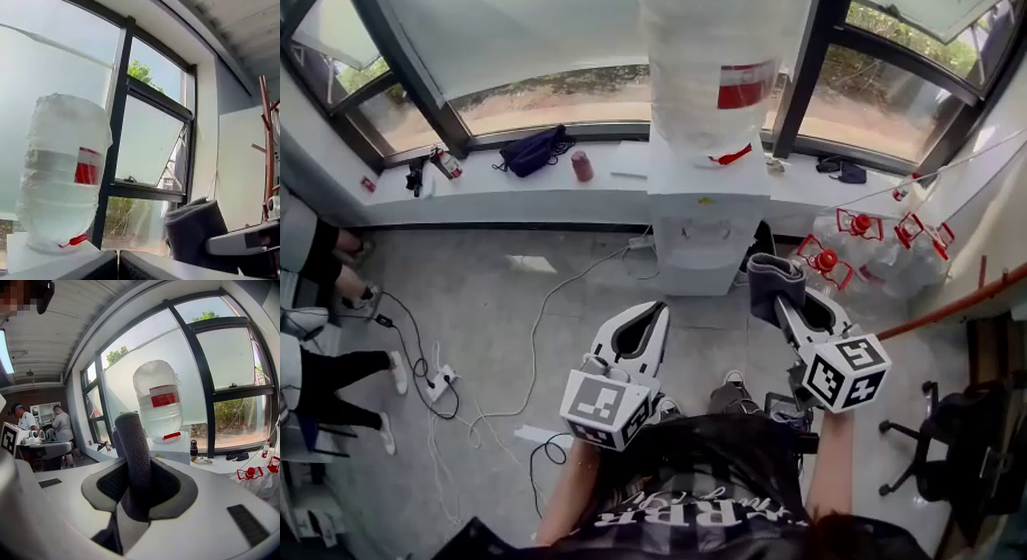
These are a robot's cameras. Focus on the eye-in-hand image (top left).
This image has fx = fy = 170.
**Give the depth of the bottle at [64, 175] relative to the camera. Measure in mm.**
409mm

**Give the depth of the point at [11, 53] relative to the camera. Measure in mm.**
891mm

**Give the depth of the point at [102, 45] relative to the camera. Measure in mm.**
1329mm

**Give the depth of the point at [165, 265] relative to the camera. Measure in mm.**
77mm

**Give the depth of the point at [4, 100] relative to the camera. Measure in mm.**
833mm

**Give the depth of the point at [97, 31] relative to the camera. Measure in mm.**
1322mm

